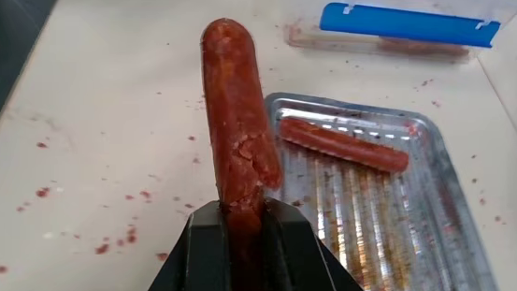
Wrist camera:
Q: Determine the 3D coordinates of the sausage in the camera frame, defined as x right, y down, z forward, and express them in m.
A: [0.053, -0.033, 0.258]
